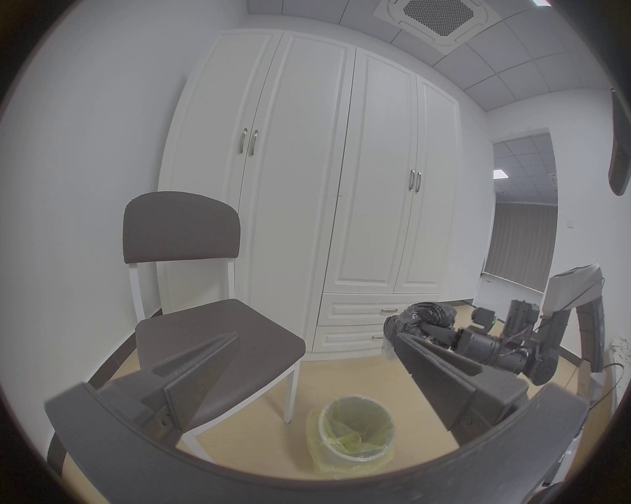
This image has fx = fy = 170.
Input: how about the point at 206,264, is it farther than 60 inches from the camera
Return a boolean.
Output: false
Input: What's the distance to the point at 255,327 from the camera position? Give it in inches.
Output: approx. 18.2 inches
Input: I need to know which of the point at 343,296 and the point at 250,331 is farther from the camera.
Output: the point at 343,296
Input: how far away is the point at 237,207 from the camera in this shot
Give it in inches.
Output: approx. 25.2 inches
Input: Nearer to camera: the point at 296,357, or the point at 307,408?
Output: the point at 296,357
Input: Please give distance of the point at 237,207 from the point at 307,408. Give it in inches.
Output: approx. 35.5 inches
